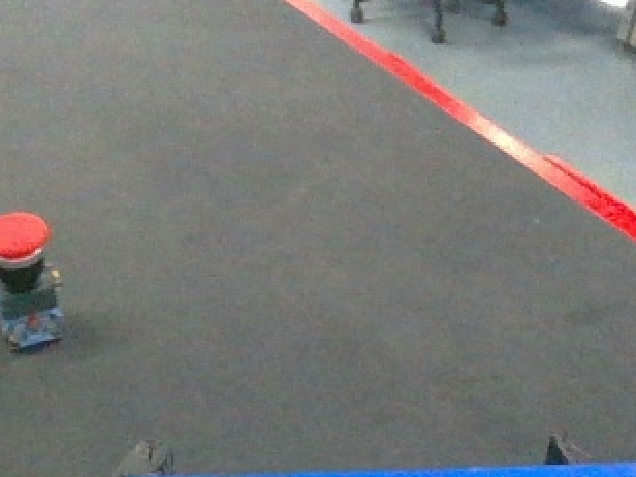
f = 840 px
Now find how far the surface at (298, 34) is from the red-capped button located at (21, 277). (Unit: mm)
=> About 614 millimetres apart.
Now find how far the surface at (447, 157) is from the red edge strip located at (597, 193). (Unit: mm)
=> About 133 millimetres apart.
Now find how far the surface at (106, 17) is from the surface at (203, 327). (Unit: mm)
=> About 616 millimetres apart.
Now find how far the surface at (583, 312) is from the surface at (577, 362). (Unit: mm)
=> About 55 millimetres apart.
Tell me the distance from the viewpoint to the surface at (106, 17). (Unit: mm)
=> About 1025 millimetres from the camera.
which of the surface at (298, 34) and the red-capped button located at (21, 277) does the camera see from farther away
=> The farther one is the surface at (298, 34).
